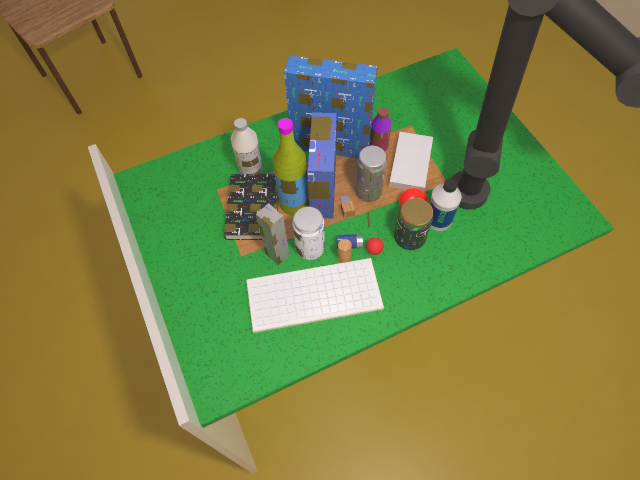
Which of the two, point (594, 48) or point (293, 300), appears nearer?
point (594, 48)

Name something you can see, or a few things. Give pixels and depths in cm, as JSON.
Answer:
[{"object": "jar", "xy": [370, 173], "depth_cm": 122.0}, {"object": "ball", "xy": [375, 246], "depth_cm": 122.8}]

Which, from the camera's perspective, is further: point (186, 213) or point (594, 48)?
point (186, 213)

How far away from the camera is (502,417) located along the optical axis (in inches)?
77.15

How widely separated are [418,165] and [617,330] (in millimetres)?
1342

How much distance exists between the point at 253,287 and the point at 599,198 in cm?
192.0

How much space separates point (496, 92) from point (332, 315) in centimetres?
57.9

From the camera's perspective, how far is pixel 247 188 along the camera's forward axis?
1332mm

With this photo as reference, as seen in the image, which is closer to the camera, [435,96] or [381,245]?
[381,245]

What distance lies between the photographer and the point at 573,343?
2091 millimetres

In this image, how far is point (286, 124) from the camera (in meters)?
1.07

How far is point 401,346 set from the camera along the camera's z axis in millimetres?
2099

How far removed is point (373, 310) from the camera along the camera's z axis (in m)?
1.19

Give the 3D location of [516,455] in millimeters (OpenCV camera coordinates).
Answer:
(717, 787, 1895)

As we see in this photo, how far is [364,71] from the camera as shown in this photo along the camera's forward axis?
46.28 inches

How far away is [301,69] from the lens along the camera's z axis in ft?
3.88

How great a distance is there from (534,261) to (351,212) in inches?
17.92

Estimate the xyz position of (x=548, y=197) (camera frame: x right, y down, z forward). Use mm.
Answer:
(587, -109, 1333)
